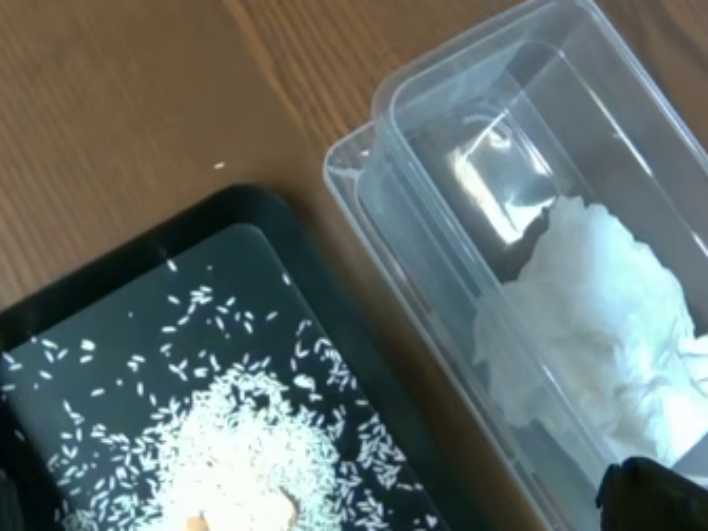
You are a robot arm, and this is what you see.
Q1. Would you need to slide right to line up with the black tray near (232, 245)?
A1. No

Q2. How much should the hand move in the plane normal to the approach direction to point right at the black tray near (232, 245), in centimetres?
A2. Shift 4.1 cm left and 9.3 cm down.

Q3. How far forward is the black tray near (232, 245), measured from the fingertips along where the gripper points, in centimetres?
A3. Around 28.0 cm forward.

